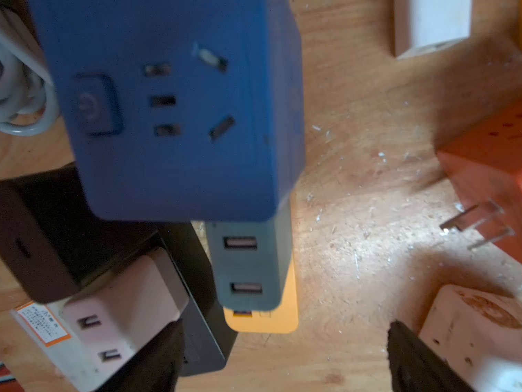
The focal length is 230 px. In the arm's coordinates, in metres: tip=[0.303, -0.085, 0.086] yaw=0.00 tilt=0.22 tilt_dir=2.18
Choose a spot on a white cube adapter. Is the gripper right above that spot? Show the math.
White cube adapter: at (433, 23)
Going straight down, the gripper lands at: (294, 246)
Offset right in the image ≈ 0.061 m
Offset up in the image ≈ 0.117 m
Image right, in the arm's axes = (cos(yaw), sin(yaw)) = (cos(0.00), sin(0.00)) = (1.000, 0.000)
Image up, in the arm's axes = (-sin(yaw), cos(yaw)) = (0.000, 1.000)
Move = offset right × image right + offset up × image up = 0.061 × (1.000, 0.000) + 0.117 × (0.000, 1.000) = (0.061, 0.117) m
Goal = tip + move = (0.303, -0.085) + (0.061, 0.117) = (0.364, 0.032) m
Length of the move = √(0.061² + 0.117²) = 0.132 m
Lined up (within 0.02 m)? 0.132 ≥ 0.02, so no
